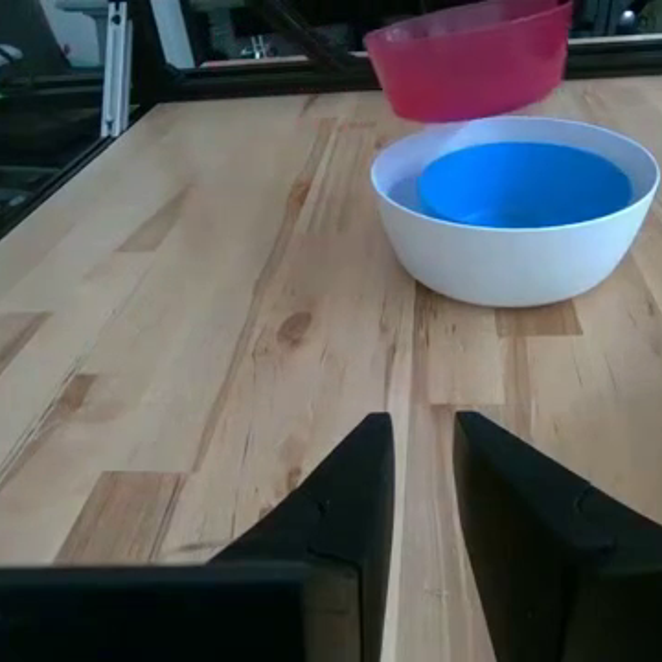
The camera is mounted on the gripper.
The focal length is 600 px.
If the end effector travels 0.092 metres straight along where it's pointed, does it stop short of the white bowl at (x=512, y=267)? Yes
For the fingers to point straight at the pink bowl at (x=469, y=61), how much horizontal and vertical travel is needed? 0.041 metres right and 0.079 metres up in the end effector's frame.
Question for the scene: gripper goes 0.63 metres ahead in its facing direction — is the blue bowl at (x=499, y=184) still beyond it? No
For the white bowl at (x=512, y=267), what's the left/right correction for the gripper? Close to 0.063 metres right.
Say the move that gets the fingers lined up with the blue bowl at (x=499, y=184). You'd go 0.079 metres right and 0.008 metres up.
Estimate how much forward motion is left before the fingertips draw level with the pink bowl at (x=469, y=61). About 0.233 metres.
